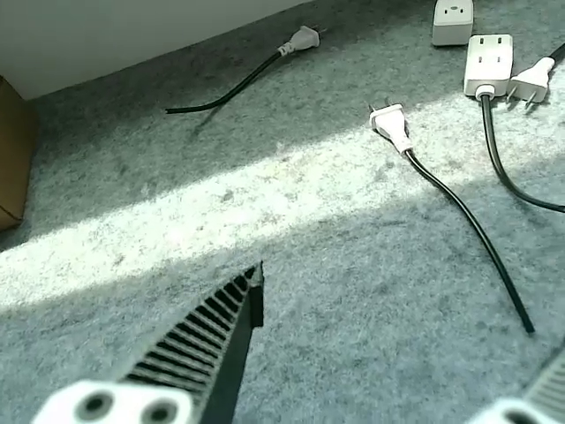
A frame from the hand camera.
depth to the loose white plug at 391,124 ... 11.1 inches
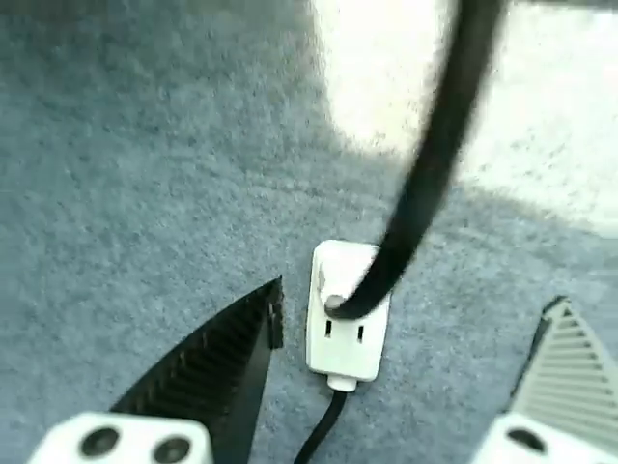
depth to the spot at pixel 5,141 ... 8.1 inches
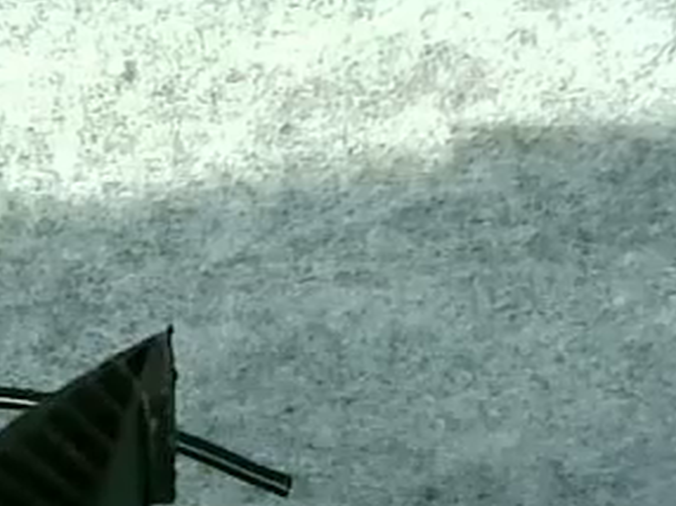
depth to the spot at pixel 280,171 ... 6.8 inches
